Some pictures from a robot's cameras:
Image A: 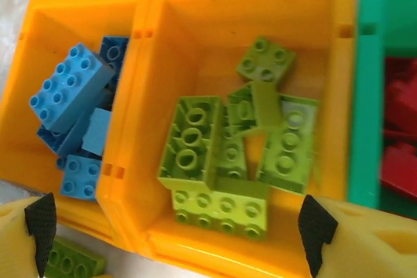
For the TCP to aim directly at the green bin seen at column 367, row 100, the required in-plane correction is 9 centimetres right and 1 centimetre up.
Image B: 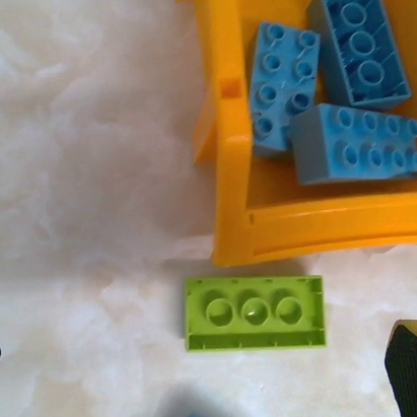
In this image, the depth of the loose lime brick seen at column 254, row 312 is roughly 18 centimetres.
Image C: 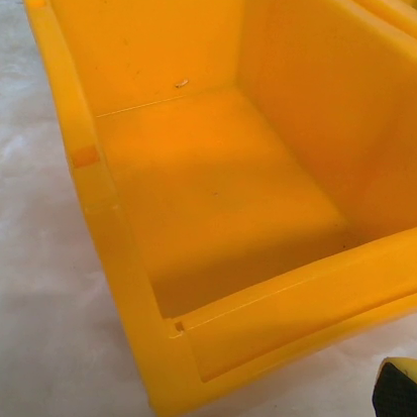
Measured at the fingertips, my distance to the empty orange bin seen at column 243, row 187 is 12 centimetres.
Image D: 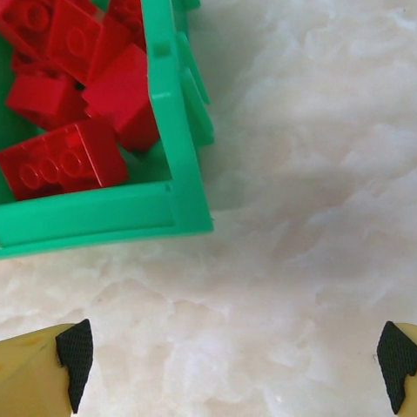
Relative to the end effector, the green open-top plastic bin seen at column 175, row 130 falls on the left.
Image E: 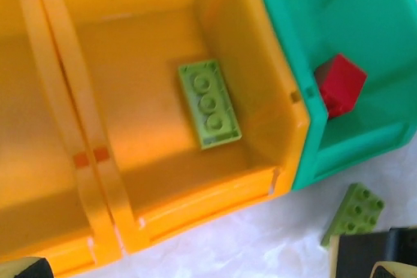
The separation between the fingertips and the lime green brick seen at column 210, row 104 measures 17 centimetres.
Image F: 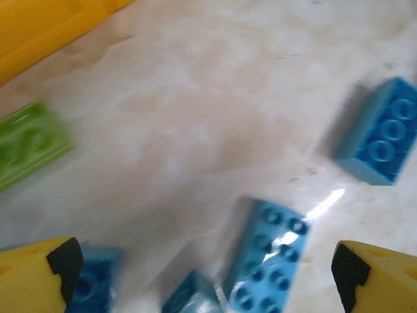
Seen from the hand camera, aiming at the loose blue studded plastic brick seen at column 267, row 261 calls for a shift down.
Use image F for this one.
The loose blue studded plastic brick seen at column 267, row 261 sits 14 centimetres from the camera.
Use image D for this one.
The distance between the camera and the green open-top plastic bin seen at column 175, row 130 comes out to 12 centimetres.
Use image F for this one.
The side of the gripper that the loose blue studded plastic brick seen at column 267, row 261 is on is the right.
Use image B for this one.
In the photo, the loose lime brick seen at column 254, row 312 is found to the right of the gripper.
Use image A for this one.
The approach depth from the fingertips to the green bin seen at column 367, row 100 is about 5 centimetres.
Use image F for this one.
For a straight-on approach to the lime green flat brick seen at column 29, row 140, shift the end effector 10 centimetres left and 2 centimetres up.
